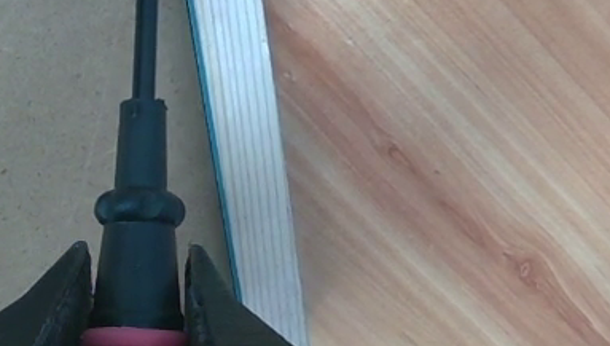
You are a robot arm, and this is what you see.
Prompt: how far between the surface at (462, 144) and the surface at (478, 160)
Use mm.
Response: It's about 7 mm.

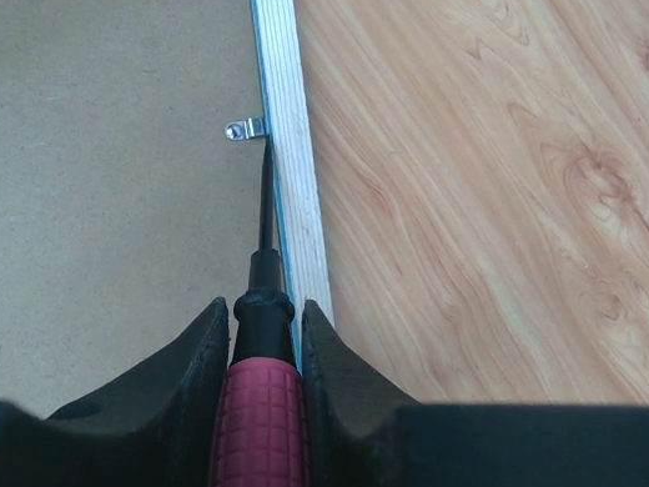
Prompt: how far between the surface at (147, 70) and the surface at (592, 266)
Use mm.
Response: It's about 214 mm.

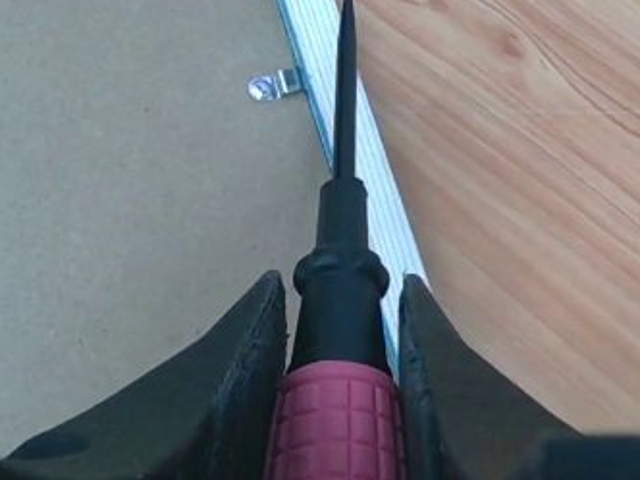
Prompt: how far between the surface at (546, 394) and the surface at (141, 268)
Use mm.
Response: It's about 122 mm.

